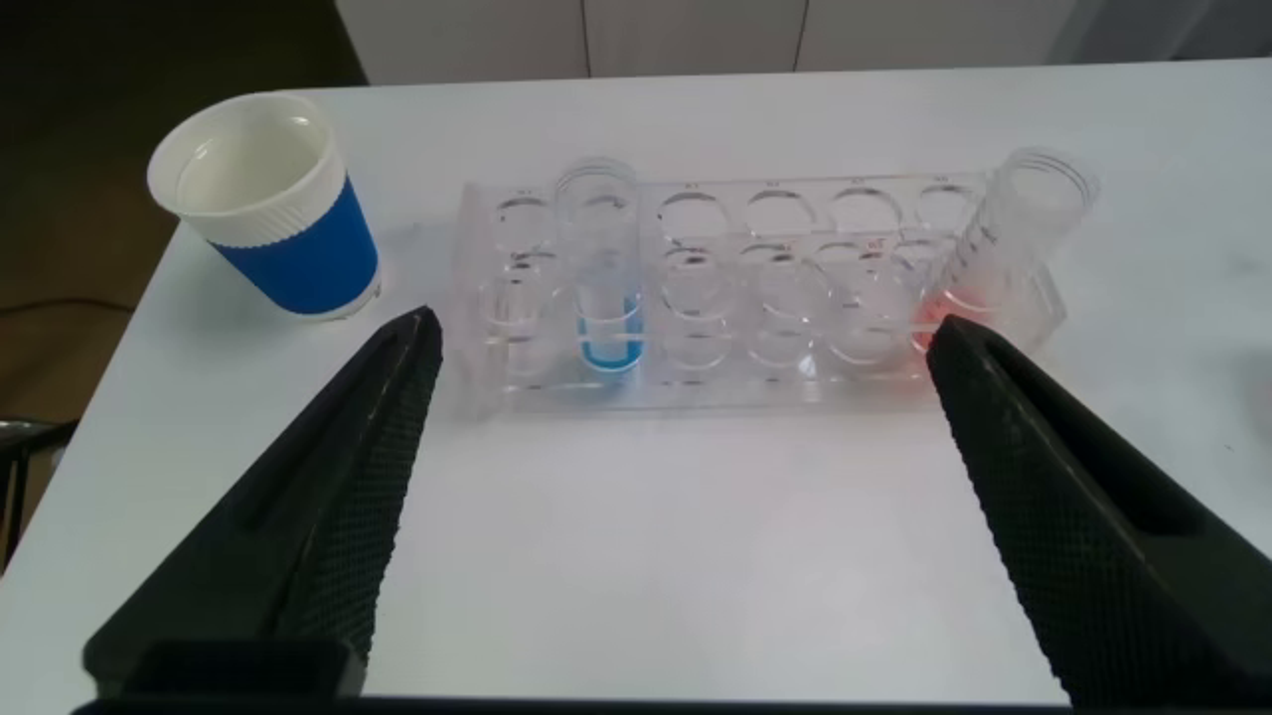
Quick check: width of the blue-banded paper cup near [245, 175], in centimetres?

7.1 cm

